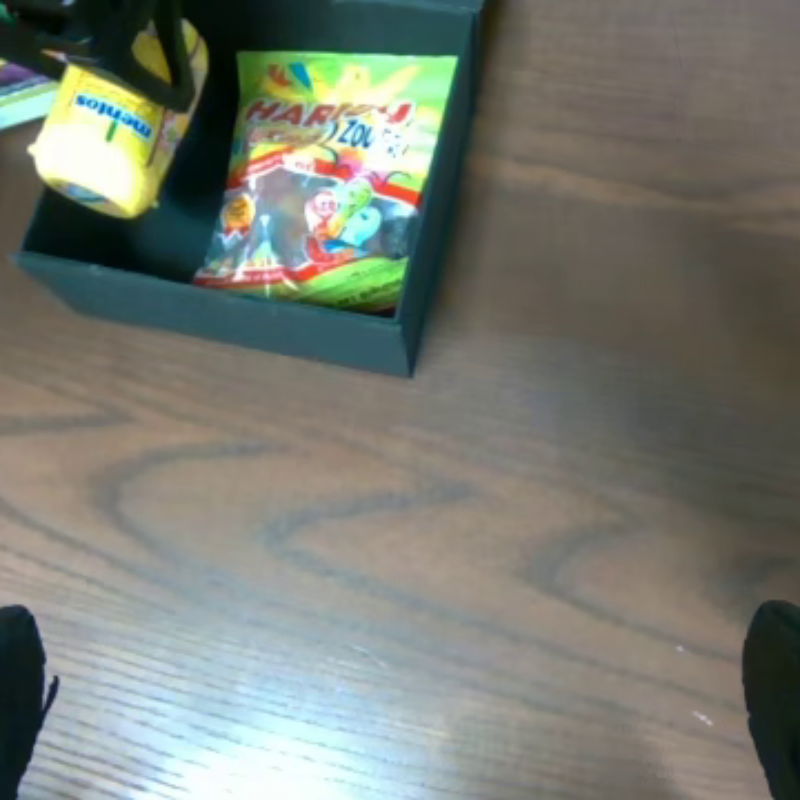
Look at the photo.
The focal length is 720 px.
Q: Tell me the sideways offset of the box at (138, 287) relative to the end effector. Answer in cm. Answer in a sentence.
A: The sideways correction needed to align the end effector with the box at (138, 287) is 12.2 cm left.
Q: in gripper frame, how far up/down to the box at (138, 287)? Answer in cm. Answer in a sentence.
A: The up/down move of the end effector in its own frame that lines it up with the box at (138, 287) is 2.8 cm down.
